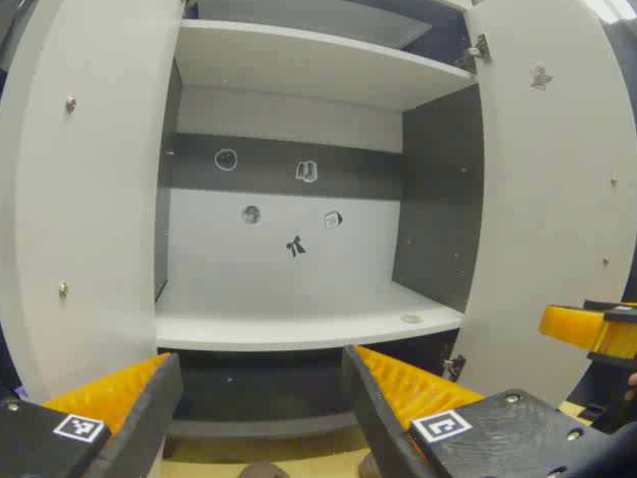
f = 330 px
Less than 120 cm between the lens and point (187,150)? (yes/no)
Yes.
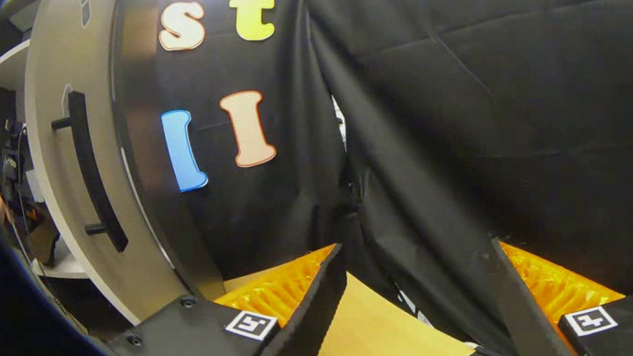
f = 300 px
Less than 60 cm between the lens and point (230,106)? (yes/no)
No.
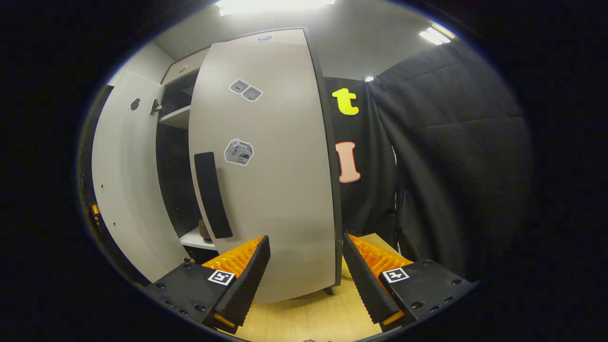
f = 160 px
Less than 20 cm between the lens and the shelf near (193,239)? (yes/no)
No.
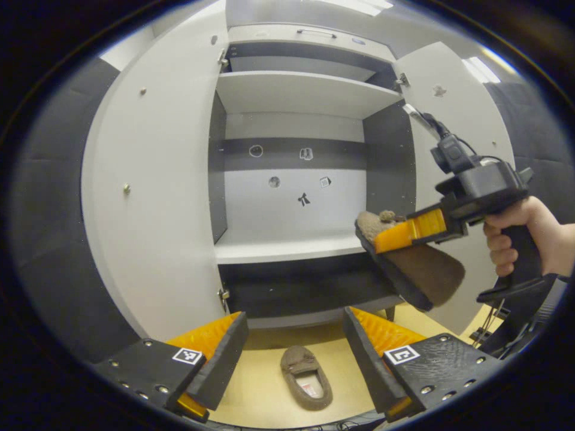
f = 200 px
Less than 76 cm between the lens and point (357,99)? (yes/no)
Yes.
